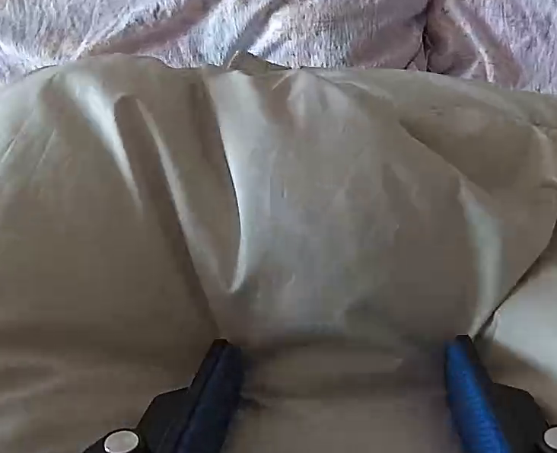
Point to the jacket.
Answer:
[268, 233]

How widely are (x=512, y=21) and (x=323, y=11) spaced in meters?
0.142

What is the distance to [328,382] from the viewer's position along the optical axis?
0.104 m

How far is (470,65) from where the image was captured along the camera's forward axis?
1.043 ft

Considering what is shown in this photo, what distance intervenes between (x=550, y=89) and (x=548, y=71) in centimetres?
1.4

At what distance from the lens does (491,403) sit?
0.256 ft

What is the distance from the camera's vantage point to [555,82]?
0.293 m

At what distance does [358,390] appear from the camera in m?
0.103

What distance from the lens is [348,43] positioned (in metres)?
0.312

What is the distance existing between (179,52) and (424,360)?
0.342 metres

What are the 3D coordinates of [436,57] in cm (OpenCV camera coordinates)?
(11.7, -13.0, 32.6)

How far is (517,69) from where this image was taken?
30.2 centimetres

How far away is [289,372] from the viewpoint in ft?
0.345

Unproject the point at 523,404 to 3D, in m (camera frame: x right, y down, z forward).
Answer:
(0.046, 0.034, 0.076)
